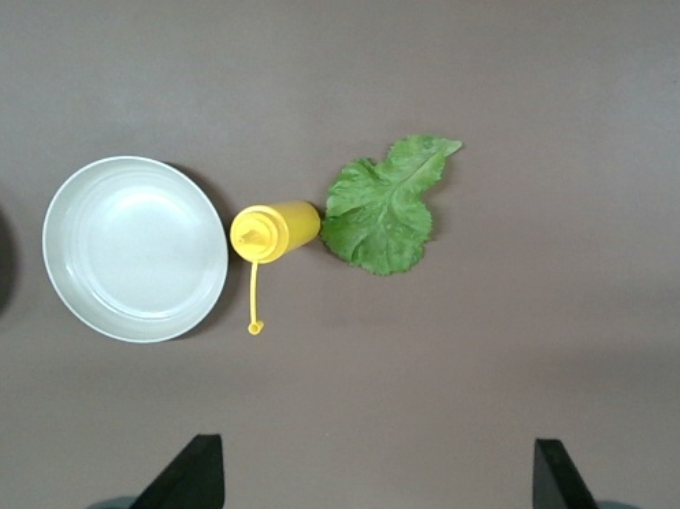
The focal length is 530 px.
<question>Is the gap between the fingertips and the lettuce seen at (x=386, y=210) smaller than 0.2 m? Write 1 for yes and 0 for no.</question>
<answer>0</answer>
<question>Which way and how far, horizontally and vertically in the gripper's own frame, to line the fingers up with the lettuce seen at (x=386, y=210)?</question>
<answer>left by 0.018 m / up by 0.064 m</answer>
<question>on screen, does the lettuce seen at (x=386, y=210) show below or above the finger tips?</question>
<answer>above</answer>
